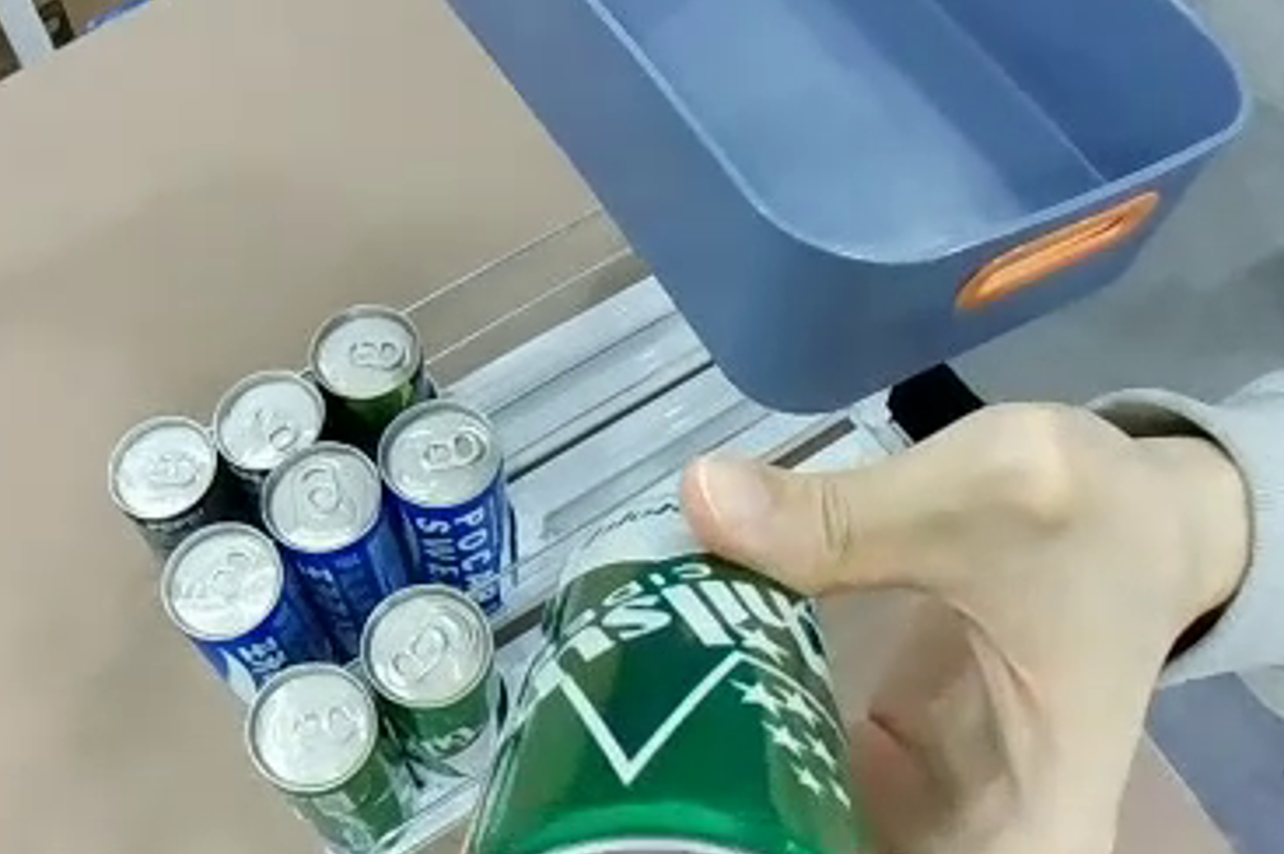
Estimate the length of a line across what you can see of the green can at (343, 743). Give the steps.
Actual size: about 4.7 cm
Endpoints: (288, 796), (377, 712)
Size in pixels = sqrt((377 - 288)^2 + (796 - 712)^2) = 122 px
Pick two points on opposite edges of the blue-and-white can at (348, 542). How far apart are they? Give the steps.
Actual size: about 4.4 cm
Endpoints: (296, 573), (387, 520)
Size in pixels = sqrt((387 - 296)^2 + (573 - 520)^2) = 105 px
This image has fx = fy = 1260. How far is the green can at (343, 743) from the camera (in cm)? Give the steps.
Distance = focal length * actual size / size in pixels = 1260 * 4.7 / 122 = 48.5 cm
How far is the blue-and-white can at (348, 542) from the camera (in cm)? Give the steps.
Distance = focal length * actual size / size in pixels = 1260 * 4.4 / 105 = 52.8 cm
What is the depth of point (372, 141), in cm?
78.4
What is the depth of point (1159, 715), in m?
1.521
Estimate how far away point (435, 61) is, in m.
0.812
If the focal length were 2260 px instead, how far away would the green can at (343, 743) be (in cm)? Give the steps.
Distance = focal length * actual size / size in pixels = 2260 * 4.7 / 122 = 87.1 cm
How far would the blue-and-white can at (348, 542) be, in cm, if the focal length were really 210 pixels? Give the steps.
Distance = focal length * actual size / size in pixels = 210 * 4.4 / 105 = 8.8 cm
